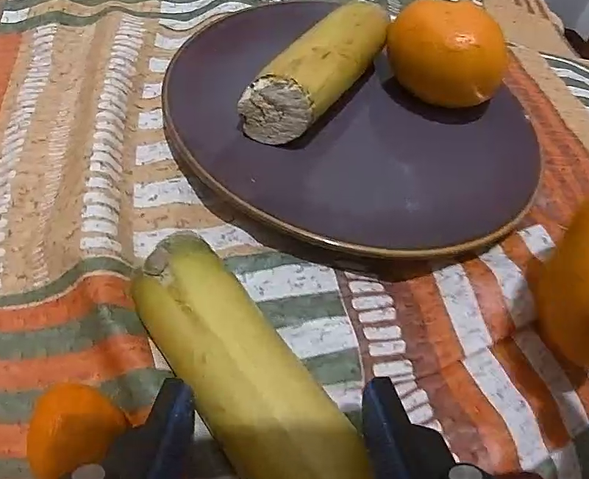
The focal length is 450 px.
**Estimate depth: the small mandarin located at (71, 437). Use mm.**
101 millimeters.

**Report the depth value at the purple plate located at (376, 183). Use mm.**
193 millimeters.

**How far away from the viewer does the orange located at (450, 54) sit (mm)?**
202 millimeters.

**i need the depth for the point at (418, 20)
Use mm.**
207 millimeters.

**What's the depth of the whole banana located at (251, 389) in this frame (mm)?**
111 millimeters.

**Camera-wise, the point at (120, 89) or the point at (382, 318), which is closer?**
The point at (382, 318).

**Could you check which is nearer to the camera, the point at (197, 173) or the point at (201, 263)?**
The point at (201, 263).

